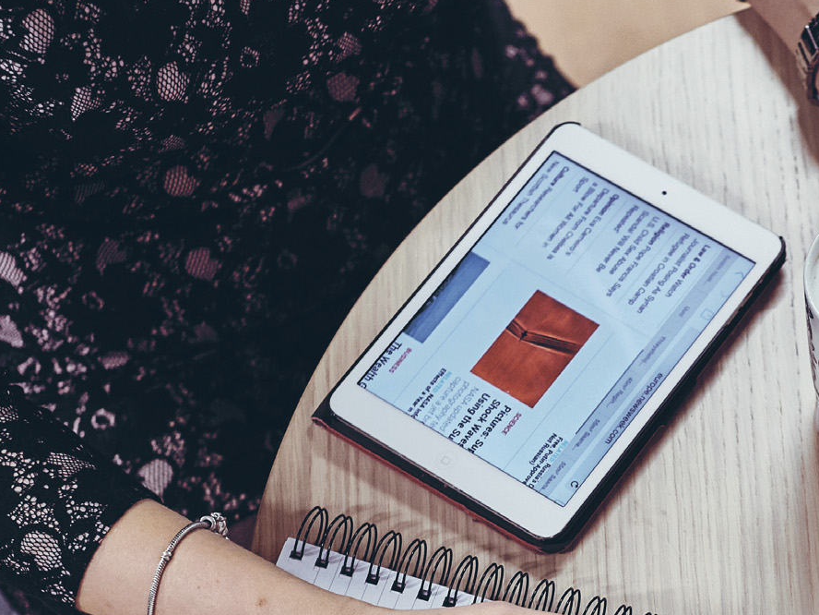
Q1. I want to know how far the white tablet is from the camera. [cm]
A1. approximately 89.6 cm

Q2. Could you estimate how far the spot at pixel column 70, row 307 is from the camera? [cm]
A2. approximately 98.4 cm

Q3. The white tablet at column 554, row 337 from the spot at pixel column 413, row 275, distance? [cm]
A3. approximately 10.0 cm

